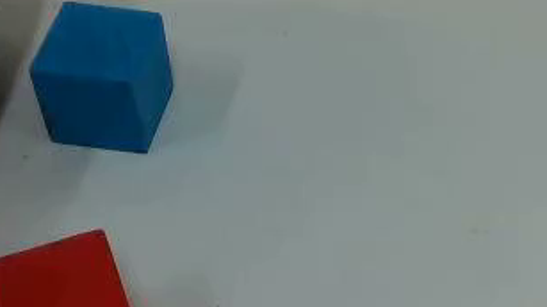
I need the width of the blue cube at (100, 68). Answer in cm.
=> 7.0 centimeters
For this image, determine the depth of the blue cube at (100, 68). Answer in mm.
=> 493 millimeters
